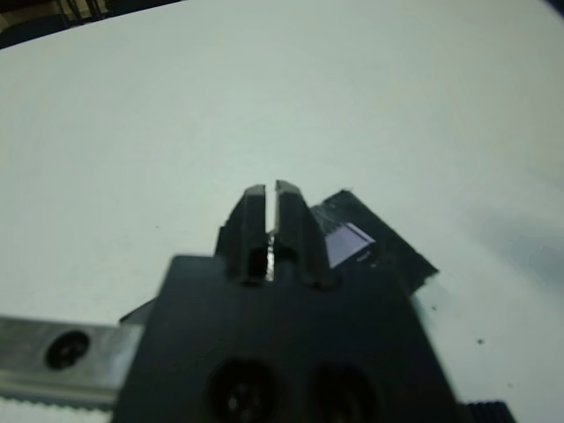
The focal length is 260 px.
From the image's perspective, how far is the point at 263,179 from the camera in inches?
5.40

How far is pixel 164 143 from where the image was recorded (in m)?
0.154

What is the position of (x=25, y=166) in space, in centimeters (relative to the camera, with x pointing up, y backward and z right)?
(2.7, -14.6, -13.7)

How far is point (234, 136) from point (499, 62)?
231mm

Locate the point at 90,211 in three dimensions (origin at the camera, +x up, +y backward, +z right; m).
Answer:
(0.001, -0.127, -0.086)

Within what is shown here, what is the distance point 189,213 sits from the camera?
0.411 feet

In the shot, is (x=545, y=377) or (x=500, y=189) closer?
(x=545, y=377)

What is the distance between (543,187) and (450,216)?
59 millimetres

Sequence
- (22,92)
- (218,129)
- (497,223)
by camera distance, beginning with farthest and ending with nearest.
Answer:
(22,92)
(218,129)
(497,223)

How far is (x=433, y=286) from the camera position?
0.103 meters

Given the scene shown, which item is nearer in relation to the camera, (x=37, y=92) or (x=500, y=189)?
(x=500, y=189)

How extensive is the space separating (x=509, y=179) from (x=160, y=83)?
22.7 cm

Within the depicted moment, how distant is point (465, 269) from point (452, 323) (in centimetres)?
2.5

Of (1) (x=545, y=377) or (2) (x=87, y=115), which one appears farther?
(2) (x=87, y=115)

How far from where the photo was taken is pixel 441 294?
0.332 feet

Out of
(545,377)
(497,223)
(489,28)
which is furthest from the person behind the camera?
(489,28)

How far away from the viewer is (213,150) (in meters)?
0.150

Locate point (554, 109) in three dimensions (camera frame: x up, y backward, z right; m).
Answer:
(0.071, -0.170, 0.198)

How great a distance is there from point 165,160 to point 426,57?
0.218 metres

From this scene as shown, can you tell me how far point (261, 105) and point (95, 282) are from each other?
13.9 cm

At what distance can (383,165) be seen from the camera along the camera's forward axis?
0.142 meters

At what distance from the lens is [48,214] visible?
0.417 ft

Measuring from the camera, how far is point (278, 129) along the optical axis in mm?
159
